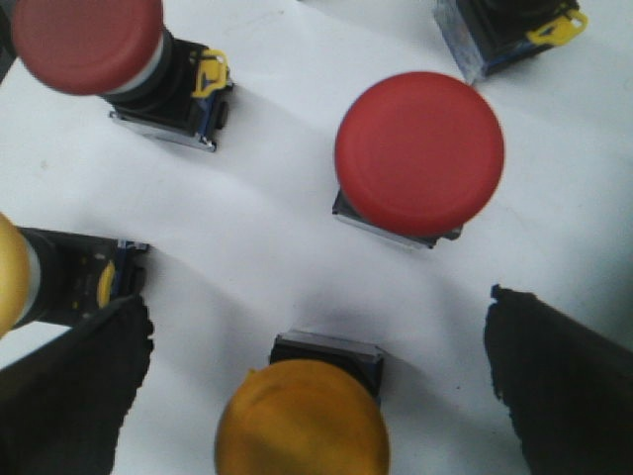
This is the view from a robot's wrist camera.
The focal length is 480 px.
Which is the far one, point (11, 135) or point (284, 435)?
point (11, 135)
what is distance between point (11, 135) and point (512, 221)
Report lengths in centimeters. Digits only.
19.9
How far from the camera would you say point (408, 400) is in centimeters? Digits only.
17.4
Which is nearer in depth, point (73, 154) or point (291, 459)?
point (291, 459)
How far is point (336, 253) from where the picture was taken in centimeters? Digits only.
18.2
